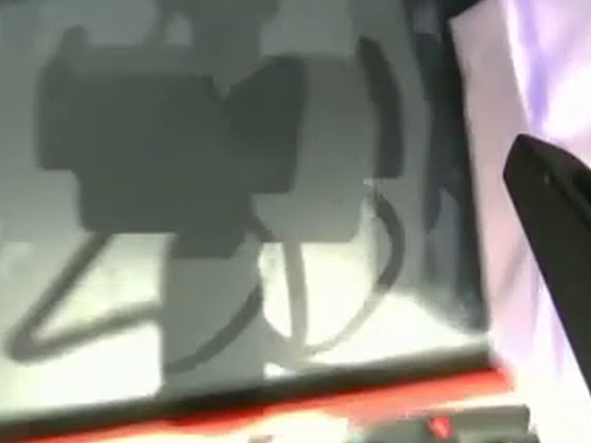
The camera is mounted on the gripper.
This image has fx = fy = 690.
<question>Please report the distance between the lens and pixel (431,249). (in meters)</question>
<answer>0.22 meters</answer>
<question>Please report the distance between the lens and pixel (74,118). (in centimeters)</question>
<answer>20 centimeters</answer>
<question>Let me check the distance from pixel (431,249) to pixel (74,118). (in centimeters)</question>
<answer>12 centimeters</answer>
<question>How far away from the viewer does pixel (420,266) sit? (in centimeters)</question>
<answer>22 centimeters</answer>
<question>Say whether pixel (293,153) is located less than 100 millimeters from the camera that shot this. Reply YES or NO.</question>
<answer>NO</answer>
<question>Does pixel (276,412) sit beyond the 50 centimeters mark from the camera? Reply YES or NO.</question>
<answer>NO</answer>
